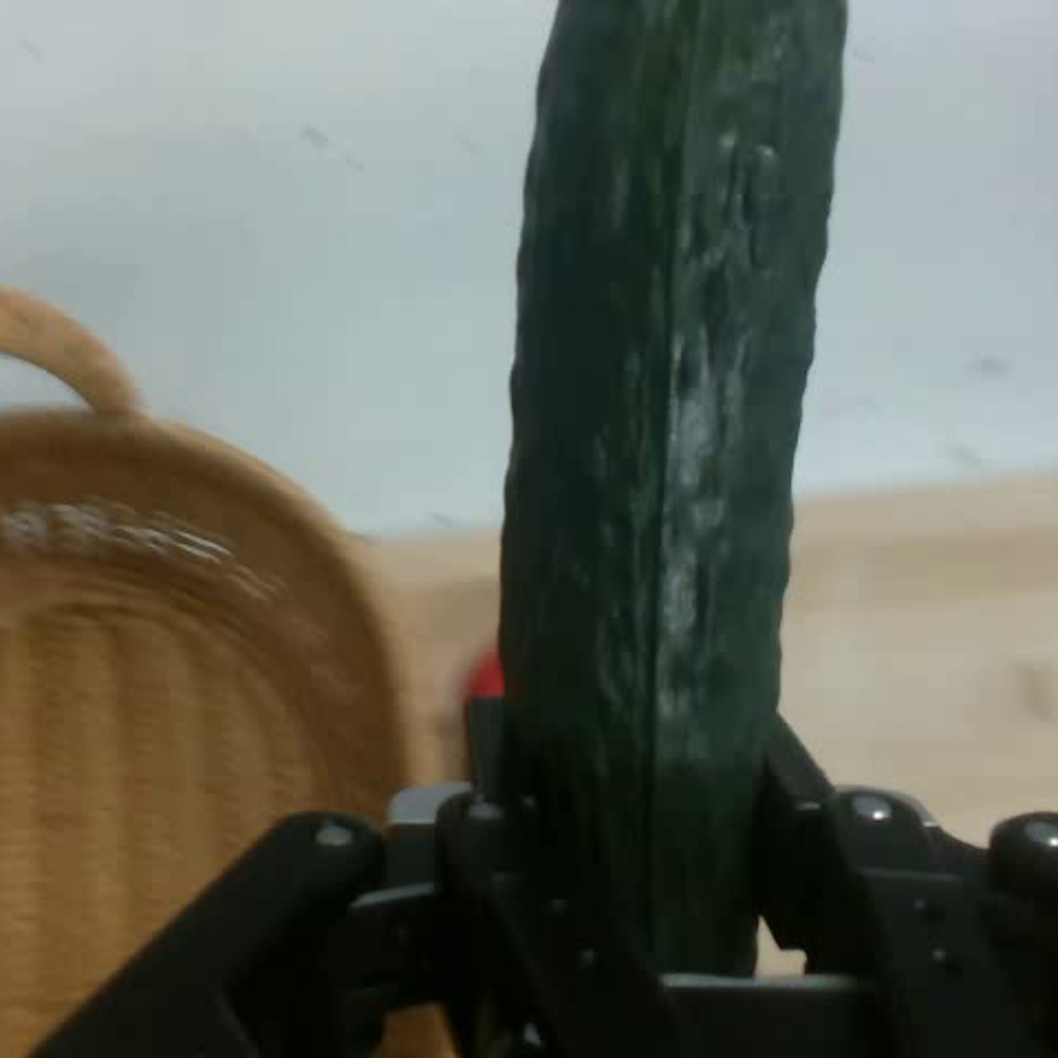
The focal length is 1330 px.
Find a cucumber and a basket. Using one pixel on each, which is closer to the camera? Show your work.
Cucumber: at (679, 166), depth ≈ 13.2 cm
Basket: at (29, 660), depth ≈ 47.9 cm
Comparison: 13.2 < 47.9
Answer: cucumber
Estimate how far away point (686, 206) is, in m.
0.132
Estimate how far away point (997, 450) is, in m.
0.496
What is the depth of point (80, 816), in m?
0.458
